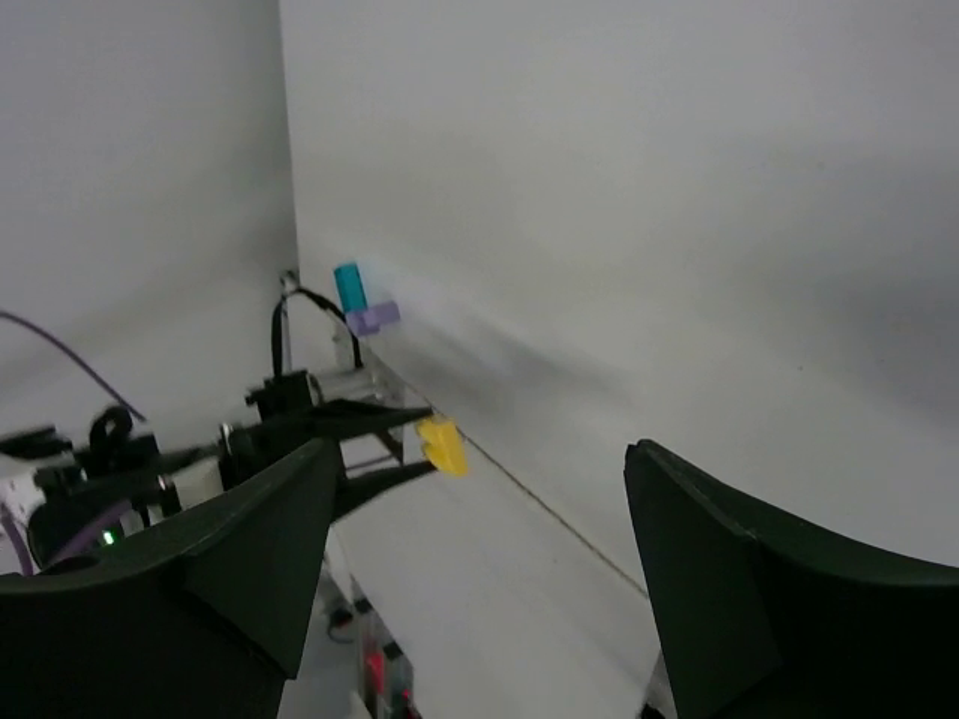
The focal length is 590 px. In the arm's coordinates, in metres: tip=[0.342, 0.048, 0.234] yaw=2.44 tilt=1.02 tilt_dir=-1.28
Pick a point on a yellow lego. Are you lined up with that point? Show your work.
Yellow lego: at (441, 438)
Spot straight below the gripper: (888, 300)
Gap right in the picture: about -0.164 m
Gap up in the picture: about -0.094 m
Picture right, in the arm's axes = (cos(yaw), sin(yaw)) = (cos(2.44), sin(2.44)) = (-0.764, 0.645)
Picture up, in the arm's axes = (-sin(yaw), cos(yaw)) = (-0.645, -0.764)
Move = gap right * picture right + gap up * picture up = -0.164 * (-0.764, 0.645) + (-0.094) * (-0.645, -0.764) = (0.186, -0.034) m
Target = tip + move = (0.342, 0.048) + (0.186, -0.034) = (0.528, 0.014) m
Distance to move = sqrt(0.186^2 + (-0.034)^2) = 0.189 m
Lined up (within 0.02 m)? 0.189 >= 0.02, so no
